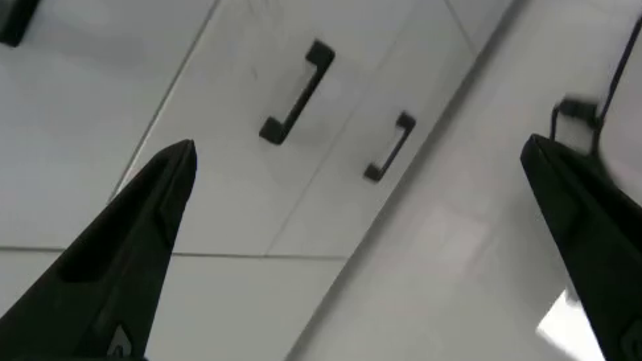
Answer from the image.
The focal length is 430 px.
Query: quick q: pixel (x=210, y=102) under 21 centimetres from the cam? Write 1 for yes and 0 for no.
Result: 0
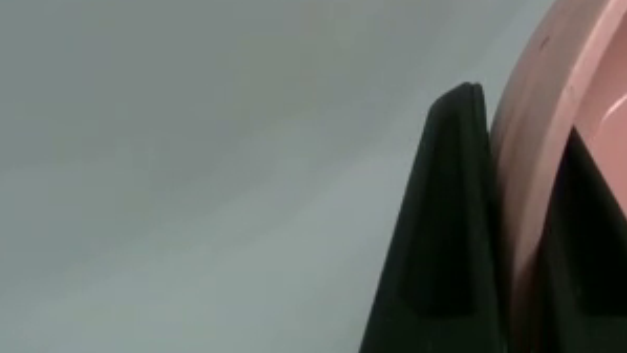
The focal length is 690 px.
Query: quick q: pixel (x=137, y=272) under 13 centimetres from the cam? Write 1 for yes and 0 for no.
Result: 0
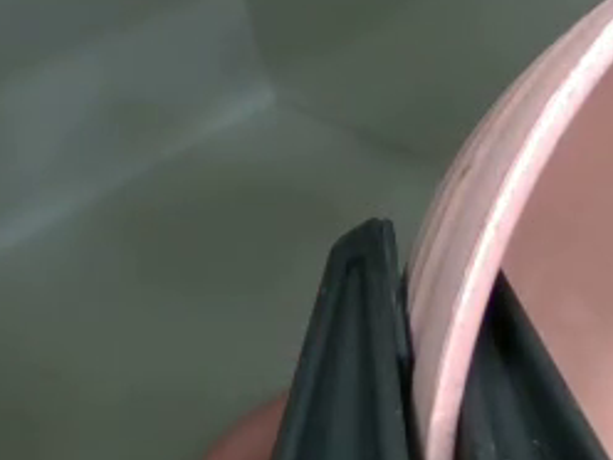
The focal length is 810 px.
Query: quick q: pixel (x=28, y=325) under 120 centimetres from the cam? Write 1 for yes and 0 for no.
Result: 1
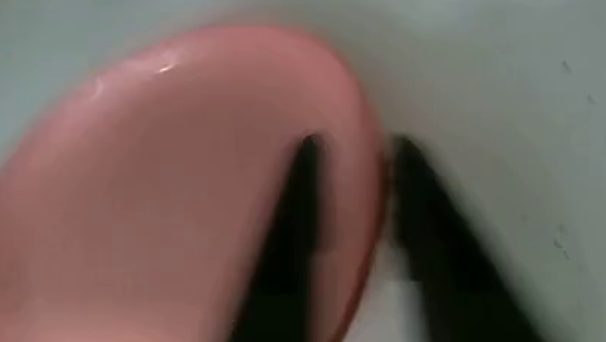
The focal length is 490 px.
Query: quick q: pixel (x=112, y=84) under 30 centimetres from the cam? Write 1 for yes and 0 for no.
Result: 1
